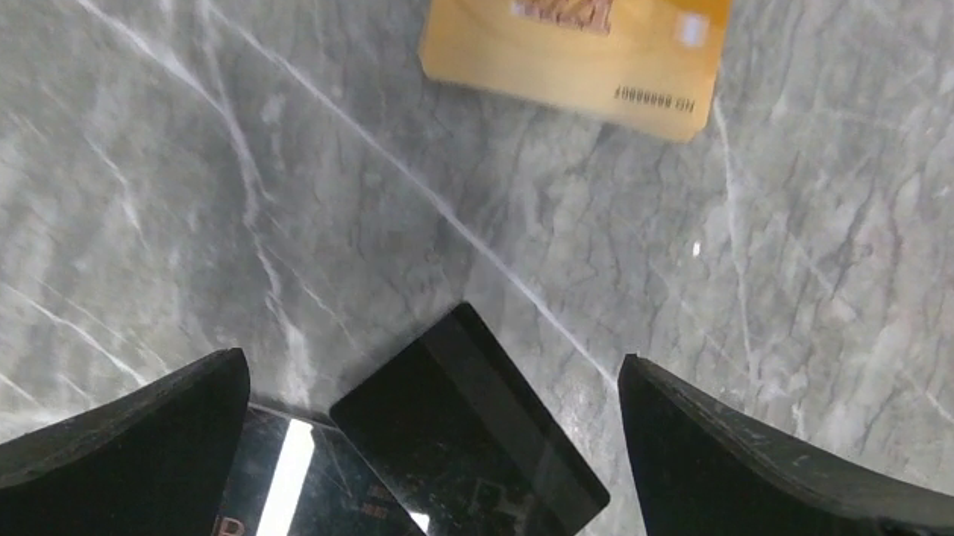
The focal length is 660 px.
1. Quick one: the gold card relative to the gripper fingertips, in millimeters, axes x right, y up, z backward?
(40, 96, -36)
